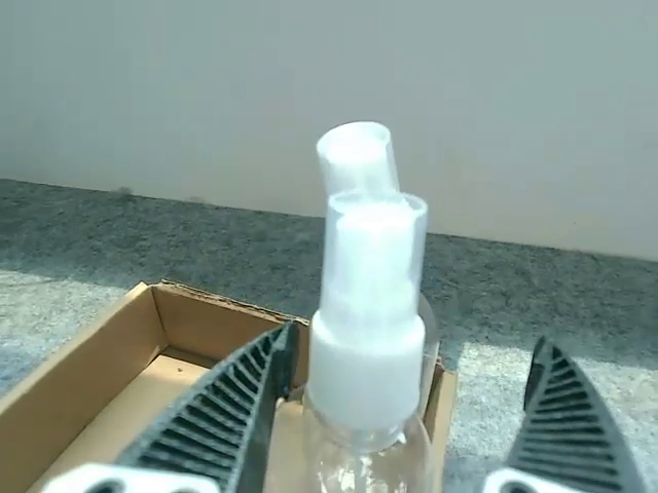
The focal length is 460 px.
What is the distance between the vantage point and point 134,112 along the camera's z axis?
34.5 cm

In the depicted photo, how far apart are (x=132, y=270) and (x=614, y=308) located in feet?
0.997

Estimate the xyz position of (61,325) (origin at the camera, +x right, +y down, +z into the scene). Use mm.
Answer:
(-155, 43, 257)

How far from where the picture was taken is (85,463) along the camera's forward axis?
189mm

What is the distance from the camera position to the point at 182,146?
0.353 m

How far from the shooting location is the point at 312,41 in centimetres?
29.6

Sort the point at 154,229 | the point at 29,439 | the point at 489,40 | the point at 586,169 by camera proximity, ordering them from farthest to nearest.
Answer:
the point at 154,229
the point at 586,169
the point at 489,40
the point at 29,439

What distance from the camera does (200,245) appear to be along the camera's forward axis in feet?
1.066

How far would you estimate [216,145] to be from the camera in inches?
13.66

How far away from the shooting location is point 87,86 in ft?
1.121

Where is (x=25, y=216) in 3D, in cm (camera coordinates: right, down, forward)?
(-23.7, -2.3, 34.9)

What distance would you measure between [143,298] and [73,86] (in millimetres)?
215

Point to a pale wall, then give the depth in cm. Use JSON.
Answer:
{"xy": [155, 83], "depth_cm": 33.0}

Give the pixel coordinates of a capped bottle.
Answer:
(369,309)

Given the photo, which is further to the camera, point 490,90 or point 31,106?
point 31,106

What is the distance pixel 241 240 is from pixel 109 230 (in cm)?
9.7

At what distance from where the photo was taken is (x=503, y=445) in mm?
207

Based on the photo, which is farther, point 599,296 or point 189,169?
point 189,169

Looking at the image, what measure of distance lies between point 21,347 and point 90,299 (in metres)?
0.044
